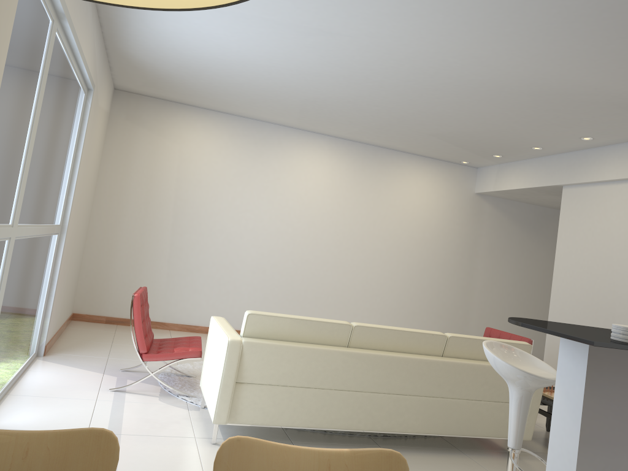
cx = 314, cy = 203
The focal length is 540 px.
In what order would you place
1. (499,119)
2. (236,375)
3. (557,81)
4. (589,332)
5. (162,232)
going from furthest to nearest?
(162,232) > (499,119) > (557,81) > (236,375) > (589,332)

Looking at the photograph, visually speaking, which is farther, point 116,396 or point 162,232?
point 162,232

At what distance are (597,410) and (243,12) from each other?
3627mm

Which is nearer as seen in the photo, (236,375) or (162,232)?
(236,375)

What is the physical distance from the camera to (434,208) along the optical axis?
8.92 m

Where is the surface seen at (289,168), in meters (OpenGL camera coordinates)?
(-0.38, 0.52, -8.21)

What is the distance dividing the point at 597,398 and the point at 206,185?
608 cm

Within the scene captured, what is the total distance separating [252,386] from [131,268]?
4.36m

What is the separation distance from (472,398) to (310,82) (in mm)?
3541

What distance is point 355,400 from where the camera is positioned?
3.91 meters

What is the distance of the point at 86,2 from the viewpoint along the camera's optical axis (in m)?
4.18

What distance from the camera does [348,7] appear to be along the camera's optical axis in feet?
13.1

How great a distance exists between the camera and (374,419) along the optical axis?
13.0ft

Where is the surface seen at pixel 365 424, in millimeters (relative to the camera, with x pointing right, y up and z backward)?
(374, -1610, -3962)

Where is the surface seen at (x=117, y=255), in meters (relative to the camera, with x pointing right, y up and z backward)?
(-2.69, -0.71, -7.43)

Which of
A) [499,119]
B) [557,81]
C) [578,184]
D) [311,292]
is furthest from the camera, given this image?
[311,292]

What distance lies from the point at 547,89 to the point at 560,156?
8.67 feet

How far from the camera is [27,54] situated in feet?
9.94

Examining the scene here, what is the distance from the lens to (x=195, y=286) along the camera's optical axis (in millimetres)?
7732

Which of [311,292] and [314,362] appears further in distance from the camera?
[311,292]

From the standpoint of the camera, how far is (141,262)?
752cm

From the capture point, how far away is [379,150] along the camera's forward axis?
8.66m

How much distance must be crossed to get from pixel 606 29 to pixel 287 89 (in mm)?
3480
